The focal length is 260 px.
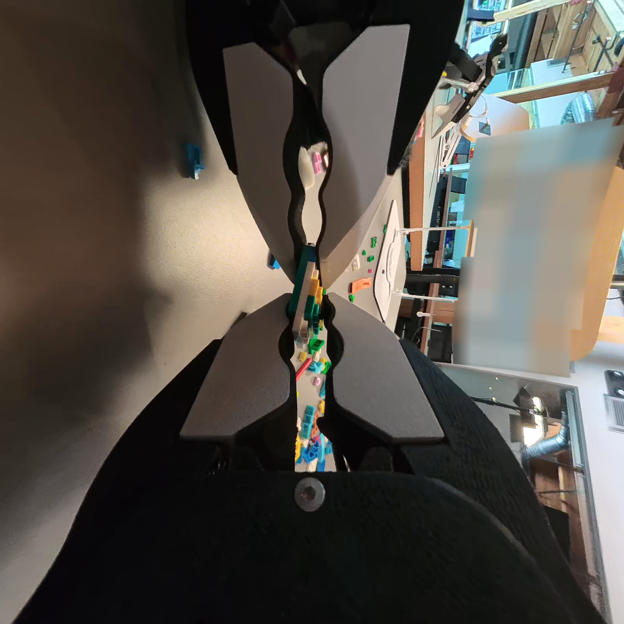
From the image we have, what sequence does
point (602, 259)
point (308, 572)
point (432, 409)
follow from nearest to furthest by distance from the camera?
point (308, 572) → point (432, 409) → point (602, 259)

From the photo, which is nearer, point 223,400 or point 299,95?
point 223,400

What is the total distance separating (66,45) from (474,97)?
0.72m

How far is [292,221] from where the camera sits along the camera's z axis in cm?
11.5

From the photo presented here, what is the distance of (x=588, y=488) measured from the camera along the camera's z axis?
271.9 cm

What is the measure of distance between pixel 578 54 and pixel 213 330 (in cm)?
814.4

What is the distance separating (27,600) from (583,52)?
8242 millimetres

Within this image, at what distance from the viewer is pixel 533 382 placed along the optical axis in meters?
3.43

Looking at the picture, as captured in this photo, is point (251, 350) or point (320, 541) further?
point (251, 350)

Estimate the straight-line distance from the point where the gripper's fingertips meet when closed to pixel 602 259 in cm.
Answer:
59.2

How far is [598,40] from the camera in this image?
14.435 ft

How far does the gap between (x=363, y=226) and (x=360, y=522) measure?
0.10 metres

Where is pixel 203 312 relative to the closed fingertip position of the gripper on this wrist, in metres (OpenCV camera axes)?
(-0.060, 0.010, 0.001)

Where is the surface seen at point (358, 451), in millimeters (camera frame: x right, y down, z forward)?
(13, 38, 71)

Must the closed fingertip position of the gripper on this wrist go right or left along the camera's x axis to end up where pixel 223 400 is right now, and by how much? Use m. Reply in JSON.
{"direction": "left", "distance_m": 0.024}

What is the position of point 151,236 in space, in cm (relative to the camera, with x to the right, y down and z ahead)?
(-7.0, -3.3, 11.4)

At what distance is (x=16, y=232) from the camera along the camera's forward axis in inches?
3.08

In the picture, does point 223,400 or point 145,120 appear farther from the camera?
point 145,120

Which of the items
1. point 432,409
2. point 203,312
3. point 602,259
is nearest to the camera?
point 432,409

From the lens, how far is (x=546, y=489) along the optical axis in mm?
3077

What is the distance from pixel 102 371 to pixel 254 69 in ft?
0.42

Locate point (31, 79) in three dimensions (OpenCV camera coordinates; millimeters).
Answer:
(-83, -69, 78)

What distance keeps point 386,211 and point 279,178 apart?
45.8 centimetres

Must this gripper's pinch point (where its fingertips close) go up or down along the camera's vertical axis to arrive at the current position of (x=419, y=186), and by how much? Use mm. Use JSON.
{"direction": "up", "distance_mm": 279}

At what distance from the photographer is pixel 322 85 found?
9.0 cm

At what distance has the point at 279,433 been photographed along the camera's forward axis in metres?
0.07

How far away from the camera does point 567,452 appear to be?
3.12 meters
